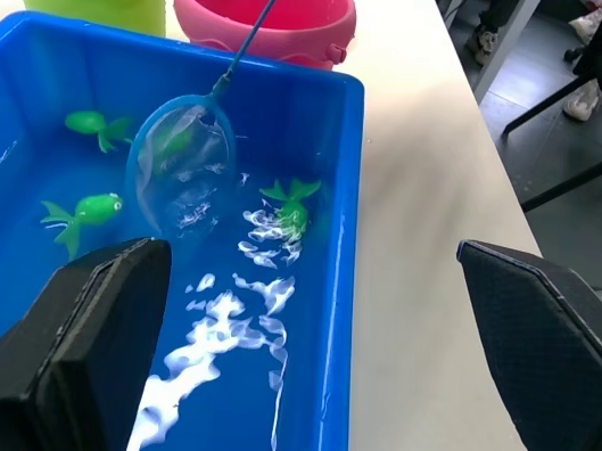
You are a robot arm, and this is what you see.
Prompt: Say the depth of the point at column 567, row 320. (in cm)
Response: I'd say 6.4 centimetres.

Prompt: Can you tell how far the point at column 271, row 205 is from the camera (cm)?
Response: About 26.1 centimetres from the camera.

Prompt: In terms of depth, which comes first from the camera: the point at column 560, row 420 or the point at column 217, row 35?
Response: the point at column 560, row 420

Prompt: Could you estimate how far the point at column 337, row 305 is from the camera (cm)?
Response: I'd estimate 16.2 centimetres.

Prompt: What depth would a depth sensor at the camera report for the point at column 493, row 152 (cm)?
Response: Roughly 39.0 centimetres from the viewpoint.

Prompt: Compute the depth of the point at column 80, row 16 in camera coordinates. (in cm)
Response: The point at column 80, row 16 sits about 28.6 centimetres away.

